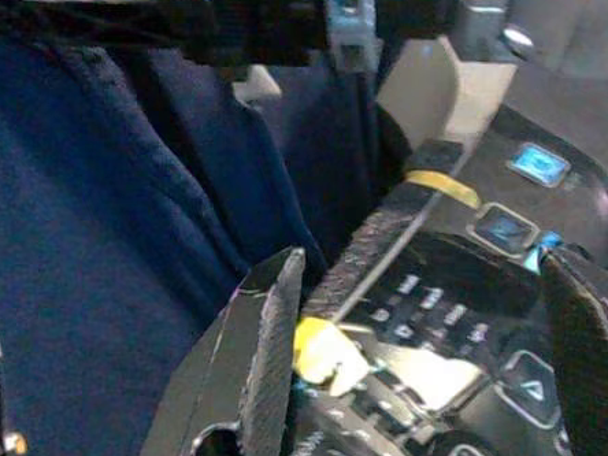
[INFO] nearer to lens (pixel (6, 166) / the control panel at (482, 419)): The control panel at (482, 419)
[INFO] distant one of pixel (549, 195), pixel (351, 332): Pixel (549, 195)
[INFO] pixel (597, 445) depth value: 7.7 cm
[INFO] pixel (122, 282) range from camera: 19.3 cm
[INFO] nearer item, pixel (37, 32) vs pixel (442, 244): Pixel (37, 32)
[INFO] spatial distance pixel (122, 282) to the control panel at (482, 419): 12.5 cm
